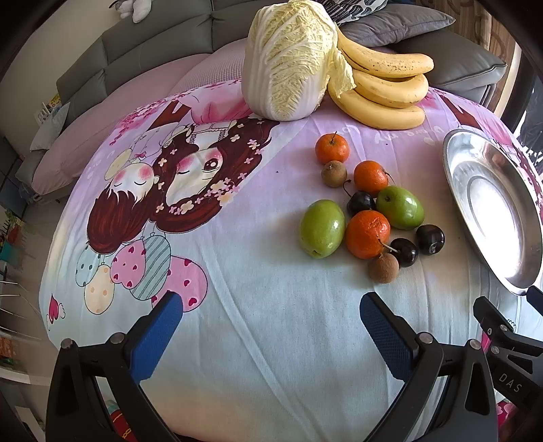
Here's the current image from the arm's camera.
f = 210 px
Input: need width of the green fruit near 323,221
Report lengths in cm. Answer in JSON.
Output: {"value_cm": 3.6}
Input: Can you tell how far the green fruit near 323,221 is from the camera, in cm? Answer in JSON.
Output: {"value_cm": 15.6}
